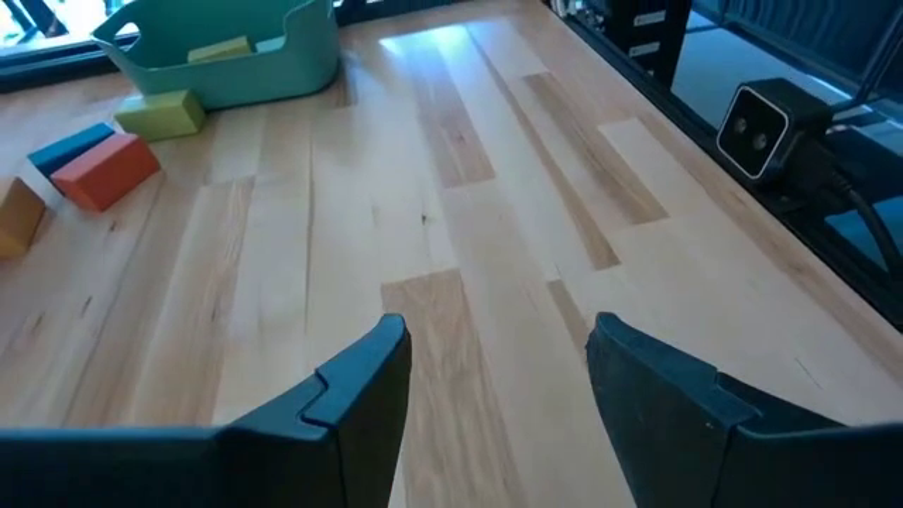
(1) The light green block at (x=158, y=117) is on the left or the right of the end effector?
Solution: Left
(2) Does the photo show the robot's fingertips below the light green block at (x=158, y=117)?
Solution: Yes
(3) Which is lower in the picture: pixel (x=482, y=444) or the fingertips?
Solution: Pixel (x=482, y=444)
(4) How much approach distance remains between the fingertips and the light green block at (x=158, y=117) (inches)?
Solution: 12.8in
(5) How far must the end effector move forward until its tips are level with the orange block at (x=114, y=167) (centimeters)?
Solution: 25.7cm
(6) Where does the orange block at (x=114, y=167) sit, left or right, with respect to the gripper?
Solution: Left
